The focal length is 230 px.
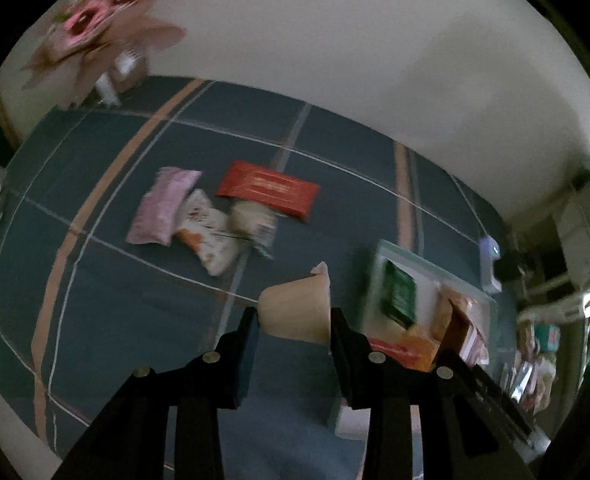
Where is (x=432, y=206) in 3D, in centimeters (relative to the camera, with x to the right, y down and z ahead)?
(25.7, -6.5, 37.9)

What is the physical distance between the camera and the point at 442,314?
10.30 inches

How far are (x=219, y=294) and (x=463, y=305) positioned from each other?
0.323 m

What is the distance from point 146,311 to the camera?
0.199 meters

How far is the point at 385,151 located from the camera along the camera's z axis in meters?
0.405

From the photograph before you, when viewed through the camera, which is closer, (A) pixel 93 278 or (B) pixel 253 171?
(A) pixel 93 278

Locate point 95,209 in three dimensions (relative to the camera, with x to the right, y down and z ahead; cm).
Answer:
(-26.3, -4.5, 22.1)

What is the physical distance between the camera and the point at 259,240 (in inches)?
8.98

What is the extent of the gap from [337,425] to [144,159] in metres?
0.414

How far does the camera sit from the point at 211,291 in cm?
22.8

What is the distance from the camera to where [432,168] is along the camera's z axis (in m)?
0.439

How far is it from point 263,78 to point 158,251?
0.375 m

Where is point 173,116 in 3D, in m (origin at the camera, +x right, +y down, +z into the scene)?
(-0.202, -0.212, 0.314)

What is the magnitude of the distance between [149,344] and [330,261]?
0.745ft

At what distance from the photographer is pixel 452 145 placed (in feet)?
1.298

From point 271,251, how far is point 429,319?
0.789 ft

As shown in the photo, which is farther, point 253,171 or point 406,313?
point 253,171

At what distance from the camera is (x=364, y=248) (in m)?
0.298

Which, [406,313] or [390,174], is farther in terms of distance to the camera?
[390,174]

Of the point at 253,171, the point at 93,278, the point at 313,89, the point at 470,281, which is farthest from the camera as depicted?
the point at 313,89

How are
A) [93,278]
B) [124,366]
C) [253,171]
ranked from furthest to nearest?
1. [253,171]
2. [93,278]
3. [124,366]

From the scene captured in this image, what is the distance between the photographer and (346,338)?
0.090 meters

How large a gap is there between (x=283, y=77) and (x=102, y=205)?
381 mm
